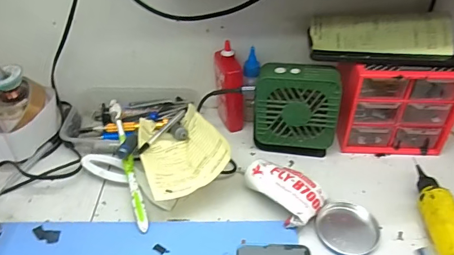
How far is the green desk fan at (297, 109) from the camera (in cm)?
47.2
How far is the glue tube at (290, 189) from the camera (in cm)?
42.7
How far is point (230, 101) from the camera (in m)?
0.488
